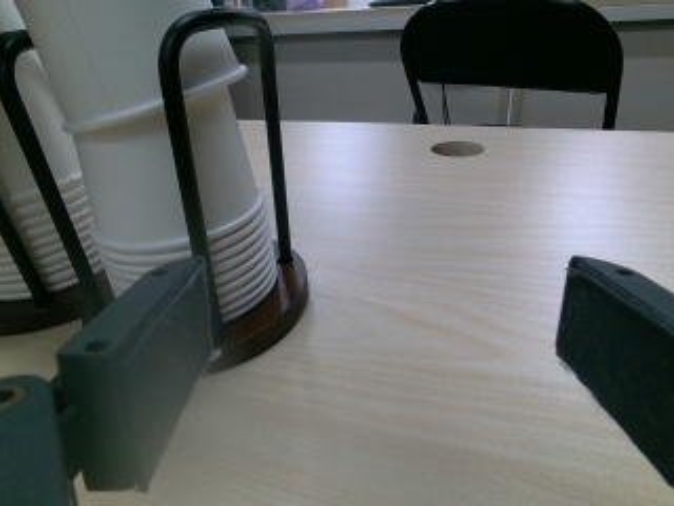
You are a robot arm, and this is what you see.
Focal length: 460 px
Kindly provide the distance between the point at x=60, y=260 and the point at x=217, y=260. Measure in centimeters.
10.1 centimeters
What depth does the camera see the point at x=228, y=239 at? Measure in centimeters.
18.5 centimeters
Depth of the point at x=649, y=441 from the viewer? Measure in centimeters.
7.2 centimeters
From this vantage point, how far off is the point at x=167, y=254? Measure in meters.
0.177 meters
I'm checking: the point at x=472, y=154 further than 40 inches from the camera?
no
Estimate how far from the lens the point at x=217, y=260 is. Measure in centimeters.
18.4 centimeters
